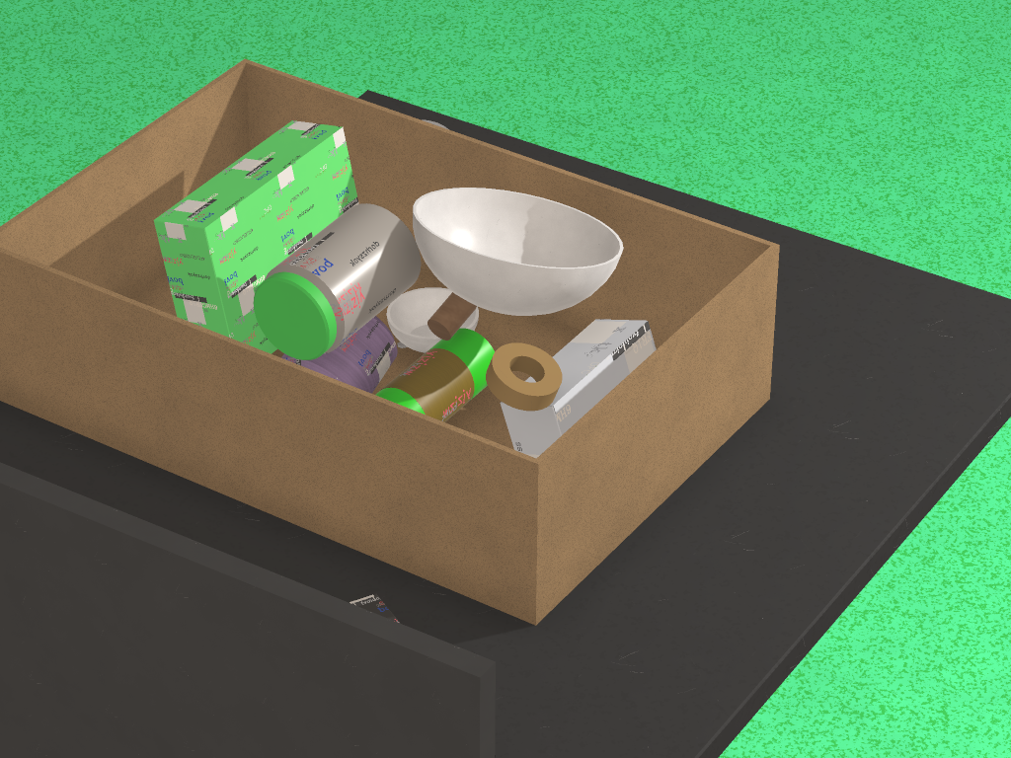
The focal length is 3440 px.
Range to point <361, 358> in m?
Approximately 3.10 m.
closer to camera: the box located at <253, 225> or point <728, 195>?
The box located at <253, 225>.
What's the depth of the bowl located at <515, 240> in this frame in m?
Approximately 3.19 m.
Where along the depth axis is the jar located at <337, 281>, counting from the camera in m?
Approximately 3.01 m.
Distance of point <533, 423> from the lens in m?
Approximately 3.02 m.
